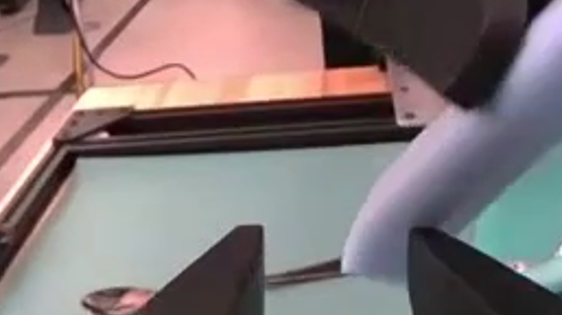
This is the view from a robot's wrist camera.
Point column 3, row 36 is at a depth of 3.87 meters.
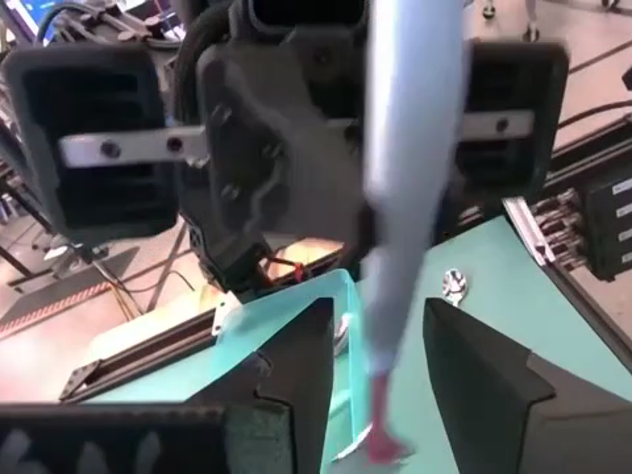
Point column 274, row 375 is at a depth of 0.07 meters.
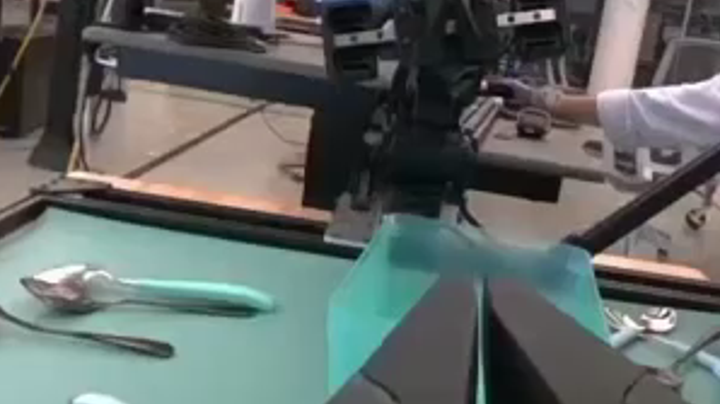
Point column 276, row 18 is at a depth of 1.27 meters.
